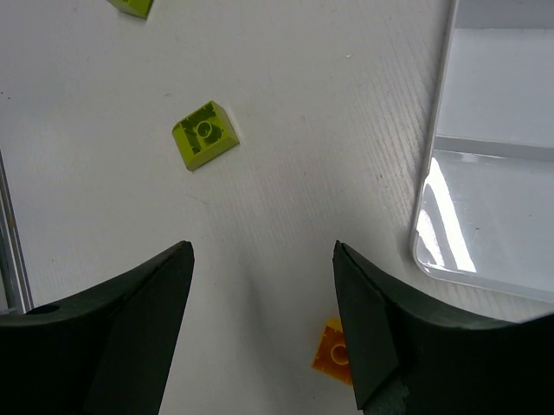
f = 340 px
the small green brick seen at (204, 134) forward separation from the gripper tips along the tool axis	128 millimetres.
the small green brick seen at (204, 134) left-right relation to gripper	Left.
